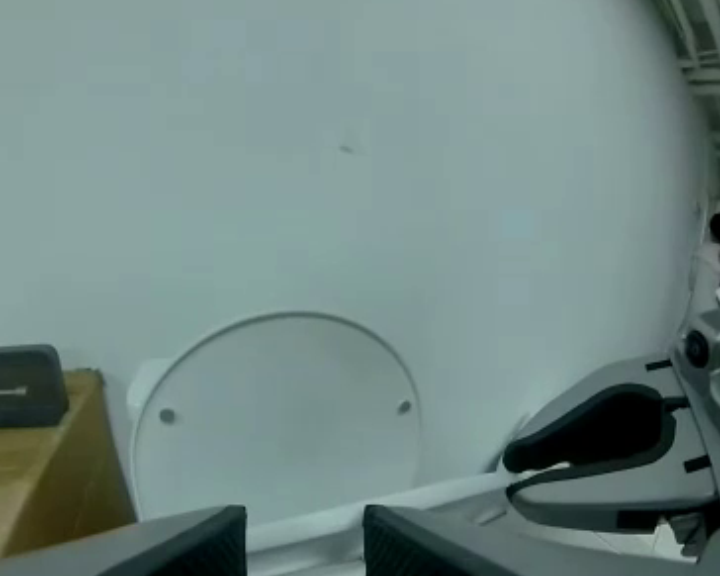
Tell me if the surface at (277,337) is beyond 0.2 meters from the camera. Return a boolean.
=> true
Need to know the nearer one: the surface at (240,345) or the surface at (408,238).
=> surface at (240,345)
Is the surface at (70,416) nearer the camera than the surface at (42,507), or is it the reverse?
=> surface at (42,507)
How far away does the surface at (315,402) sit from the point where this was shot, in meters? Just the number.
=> 0.307
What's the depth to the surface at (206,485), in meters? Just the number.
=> 0.255
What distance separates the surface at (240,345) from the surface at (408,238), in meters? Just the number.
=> 0.408
